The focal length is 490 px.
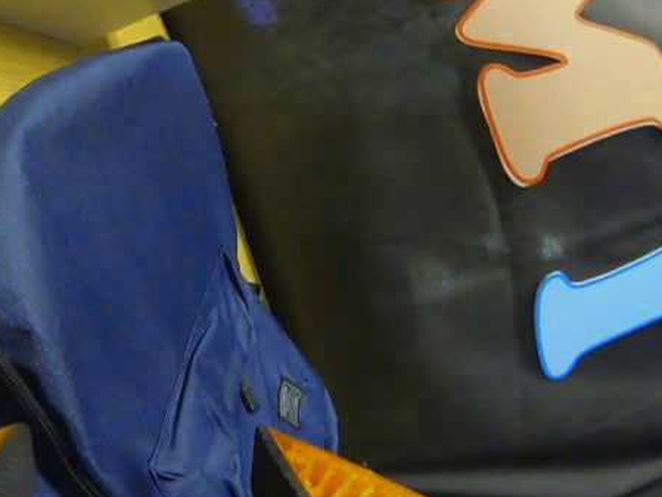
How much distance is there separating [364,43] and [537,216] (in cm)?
29.7

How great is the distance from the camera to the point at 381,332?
0.581 m

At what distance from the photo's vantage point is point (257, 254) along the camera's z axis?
1.941 ft

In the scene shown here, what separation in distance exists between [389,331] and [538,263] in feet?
0.675

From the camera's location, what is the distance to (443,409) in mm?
588

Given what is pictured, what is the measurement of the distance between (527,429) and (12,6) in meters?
0.734

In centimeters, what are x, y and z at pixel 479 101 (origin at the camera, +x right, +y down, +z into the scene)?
(18.2, -18.1, 50.4)

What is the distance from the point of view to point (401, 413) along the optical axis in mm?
598

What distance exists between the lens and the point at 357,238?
56.4 centimetres

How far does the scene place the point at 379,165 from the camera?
1.778 ft

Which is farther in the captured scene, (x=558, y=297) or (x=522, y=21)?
(x=558, y=297)

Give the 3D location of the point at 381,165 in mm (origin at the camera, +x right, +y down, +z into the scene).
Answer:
(61, -105, 541)

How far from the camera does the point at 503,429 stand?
58.3 centimetres

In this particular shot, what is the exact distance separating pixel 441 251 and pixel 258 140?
265mm

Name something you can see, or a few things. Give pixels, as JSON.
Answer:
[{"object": "blue schoolbag", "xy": [100, 310]}]

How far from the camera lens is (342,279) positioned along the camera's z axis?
0.577m

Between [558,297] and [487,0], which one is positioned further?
[558,297]
